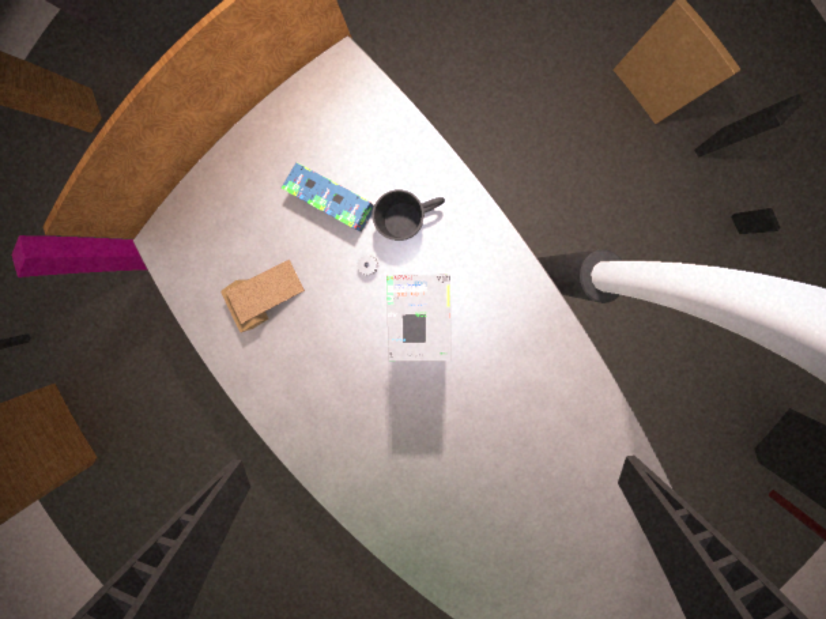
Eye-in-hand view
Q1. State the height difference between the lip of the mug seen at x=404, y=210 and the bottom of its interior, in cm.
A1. 6.2

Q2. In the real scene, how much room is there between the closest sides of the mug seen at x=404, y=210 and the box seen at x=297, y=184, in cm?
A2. 1.2

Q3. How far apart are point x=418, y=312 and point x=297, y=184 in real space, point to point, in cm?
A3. 32.7

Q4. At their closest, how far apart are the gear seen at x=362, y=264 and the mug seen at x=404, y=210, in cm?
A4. 3.8

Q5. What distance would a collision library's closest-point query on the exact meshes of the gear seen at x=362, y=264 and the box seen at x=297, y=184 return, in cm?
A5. 3.9

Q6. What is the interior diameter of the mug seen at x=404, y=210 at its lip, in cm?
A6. 6.9

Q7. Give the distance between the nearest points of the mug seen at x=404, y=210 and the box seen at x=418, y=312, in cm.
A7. 5.0

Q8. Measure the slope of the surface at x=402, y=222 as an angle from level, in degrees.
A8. 0

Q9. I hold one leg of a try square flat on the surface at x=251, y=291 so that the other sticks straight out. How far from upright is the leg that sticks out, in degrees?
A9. 30

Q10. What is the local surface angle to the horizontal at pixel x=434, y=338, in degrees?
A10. 0

